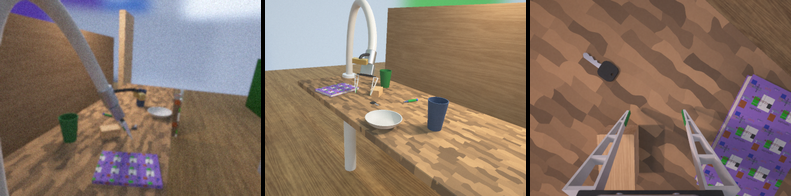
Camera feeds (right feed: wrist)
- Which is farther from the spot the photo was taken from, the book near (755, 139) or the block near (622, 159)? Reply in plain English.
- My answer is the book.
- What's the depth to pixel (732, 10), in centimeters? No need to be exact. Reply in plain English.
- About 88cm from the camera.
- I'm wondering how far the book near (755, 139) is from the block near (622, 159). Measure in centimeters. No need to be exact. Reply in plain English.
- It's about 20cm.
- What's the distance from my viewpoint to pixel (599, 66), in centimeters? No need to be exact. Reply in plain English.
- About 16cm.
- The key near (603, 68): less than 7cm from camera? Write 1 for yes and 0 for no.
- 0
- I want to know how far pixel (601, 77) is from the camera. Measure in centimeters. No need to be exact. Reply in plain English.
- Close to 16cm.
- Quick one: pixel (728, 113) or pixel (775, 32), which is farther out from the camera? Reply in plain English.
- The more distant is pixel (775, 32).
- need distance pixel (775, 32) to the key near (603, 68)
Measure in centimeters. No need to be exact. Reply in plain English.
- Roughly 136cm.
